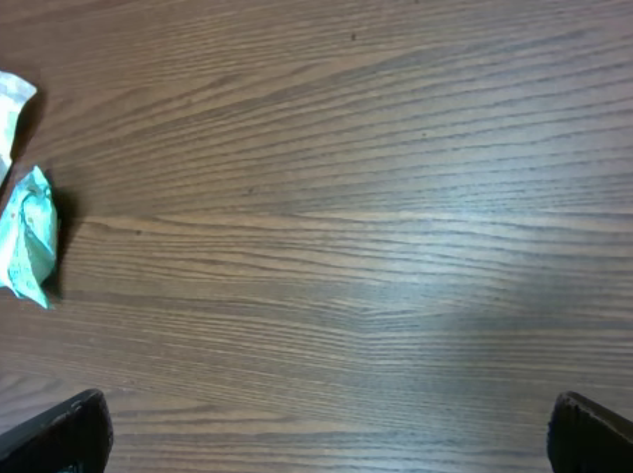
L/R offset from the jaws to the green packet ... Left 28.6 centimeters
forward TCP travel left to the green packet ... 29.7 centimeters
